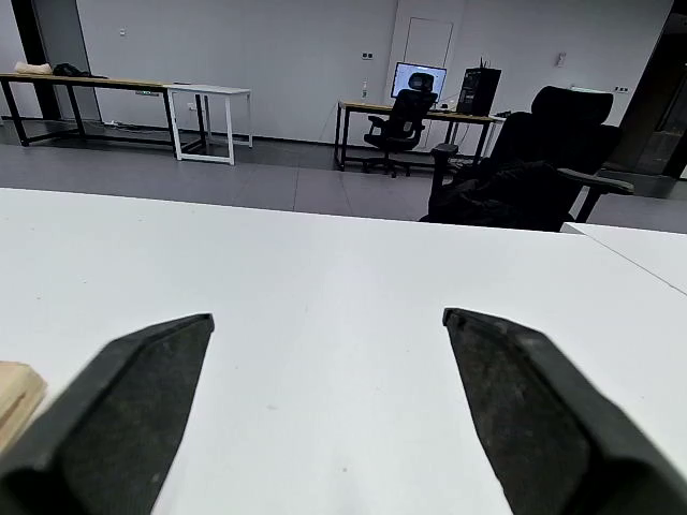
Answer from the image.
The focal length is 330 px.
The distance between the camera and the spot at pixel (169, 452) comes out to 7 centimetres.
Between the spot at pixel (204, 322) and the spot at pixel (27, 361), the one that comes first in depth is the spot at pixel (204, 322).
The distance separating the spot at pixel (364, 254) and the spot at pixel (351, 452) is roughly 22 centimetres.
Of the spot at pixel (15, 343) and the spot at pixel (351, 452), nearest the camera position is the spot at pixel (351, 452).
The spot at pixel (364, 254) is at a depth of 36 centimetres.
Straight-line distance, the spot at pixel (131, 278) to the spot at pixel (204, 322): 24 centimetres.
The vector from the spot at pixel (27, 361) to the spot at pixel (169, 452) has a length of 21 centimetres.
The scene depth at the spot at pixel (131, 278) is 29 centimetres.
